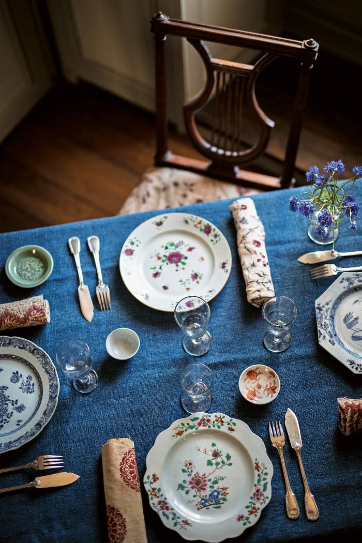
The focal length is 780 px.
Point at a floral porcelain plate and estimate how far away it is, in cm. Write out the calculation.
Pixel: (208, 477)
Endpoints: (190, 415), (226, 538)
Apparent size = √((226 - 190)² + (538 - 415)²) = 128 px
Physical size ≈ 23.9 cm
Distance = focal length × physical size / apparent size = 780 × 23.9 / 128 = 145.6 cm
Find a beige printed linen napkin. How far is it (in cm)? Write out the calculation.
Pixel: (252, 251)
Endpoints: (242, 198), (261, 304)
Apparent size = √((261 - 242)² + (304 - 198)²) = 108 px
Physical size ≈ 23.1 cm
Distance = focal length × physical size / apparent size = 780 × 23.1 / 108 = 166.8 cm
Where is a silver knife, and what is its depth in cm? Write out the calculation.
Pixel: (297, 447)
Endpoints: (287, 408), (314, 519)
Apparent size = √((314 - 287)² + (519 - 408)²) = 114 px
Physical size ≈ 21.5 cm
Distance = focal length × physical size / apparent size = 780 × 21.5 / 114 = 147.1 cm
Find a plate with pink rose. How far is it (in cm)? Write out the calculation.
Pixel: (175, 260)
Endpoints: (119, 269), (230, 251)
Apparent size = √((230 - 119)² + (269 - 251)²) = 112 px
Physical size ≈ 24.4 cm
Distance = focal length × physical size / apparent size = 780 × 24.4 / 112 = 169.9 cm
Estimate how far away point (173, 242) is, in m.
1.723
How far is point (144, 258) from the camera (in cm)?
170.6
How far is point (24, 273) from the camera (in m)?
1.692
